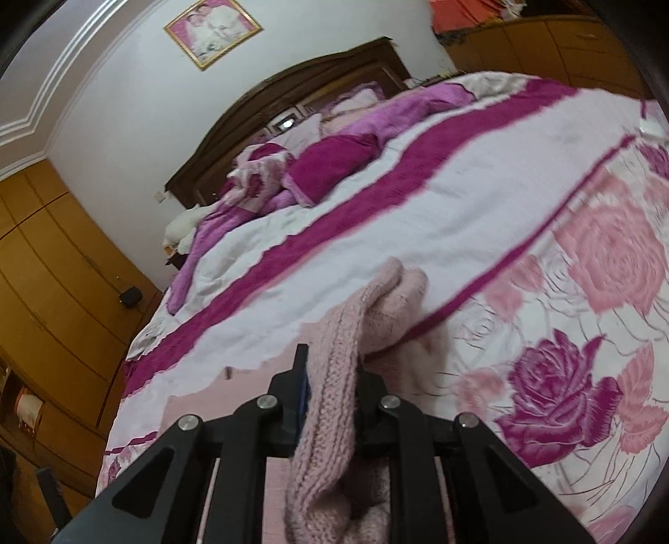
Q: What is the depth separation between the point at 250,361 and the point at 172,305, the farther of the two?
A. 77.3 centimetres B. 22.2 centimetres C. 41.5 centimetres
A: C. 41.5 centimetres
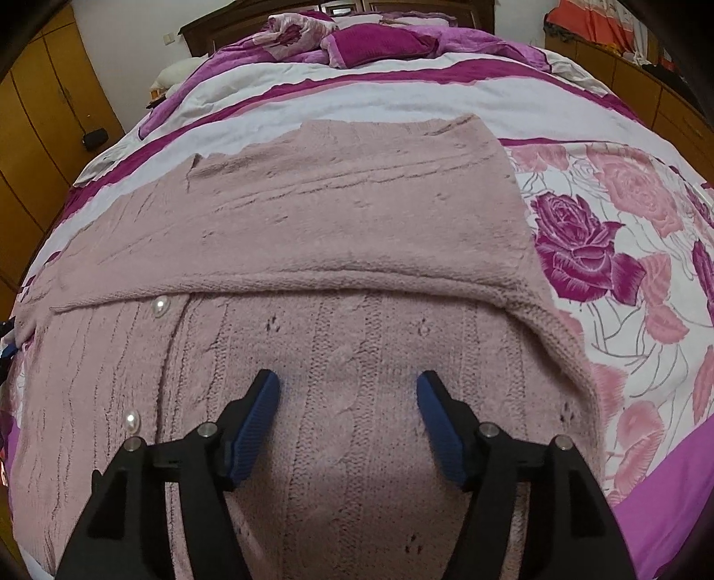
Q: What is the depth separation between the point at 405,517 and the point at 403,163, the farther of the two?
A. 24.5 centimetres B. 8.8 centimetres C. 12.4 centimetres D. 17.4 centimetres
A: B. 8.8 centimetres
